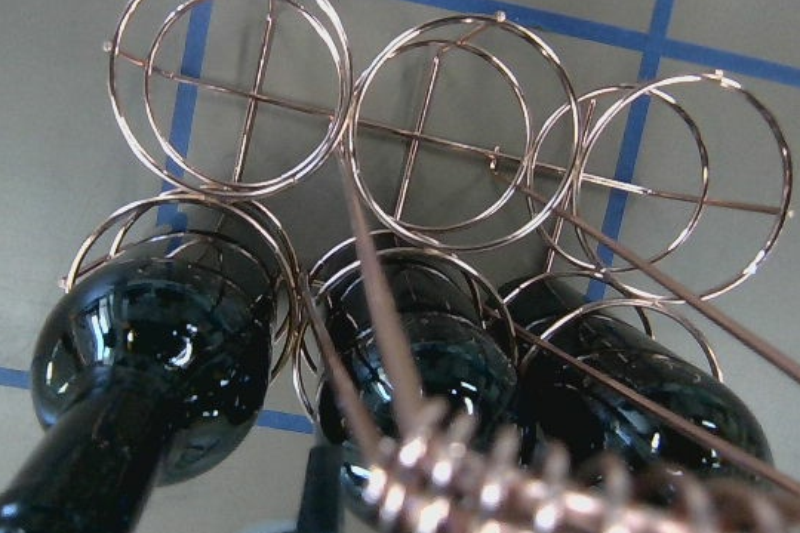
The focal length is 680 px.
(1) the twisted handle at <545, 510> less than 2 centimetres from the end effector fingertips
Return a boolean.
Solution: false
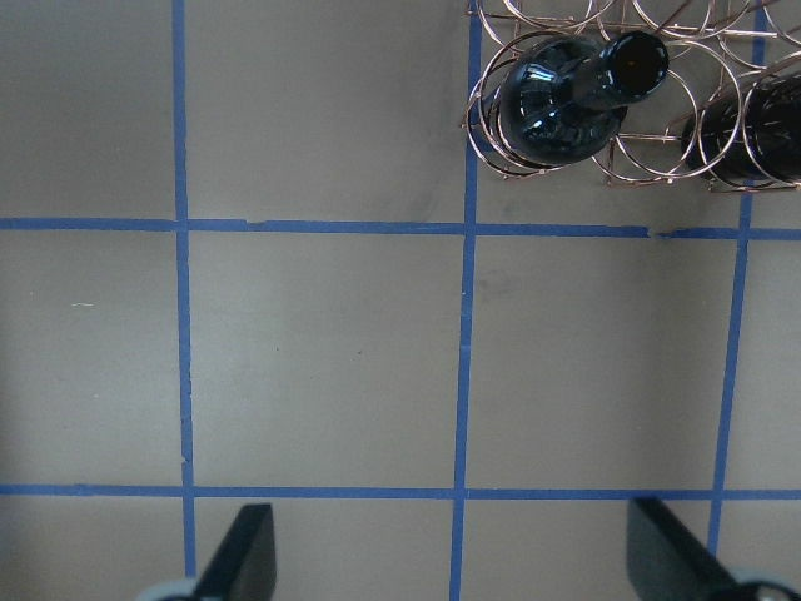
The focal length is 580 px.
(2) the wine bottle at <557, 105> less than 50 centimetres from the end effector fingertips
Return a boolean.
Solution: true
